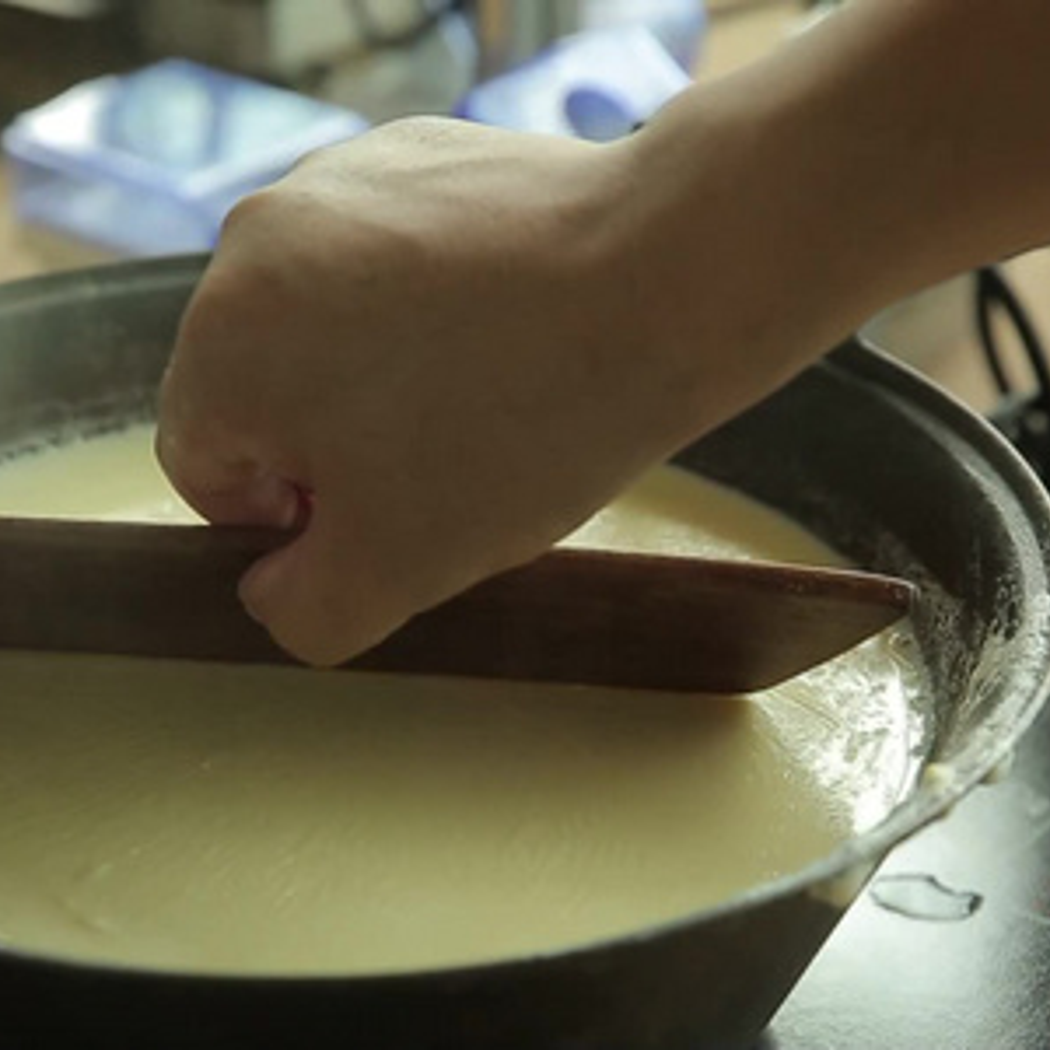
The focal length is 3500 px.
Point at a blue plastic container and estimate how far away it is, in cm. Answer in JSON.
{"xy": [159, 155], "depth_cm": 125.0}
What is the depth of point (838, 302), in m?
0.77
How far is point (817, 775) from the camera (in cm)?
86.7
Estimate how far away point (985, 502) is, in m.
0.88
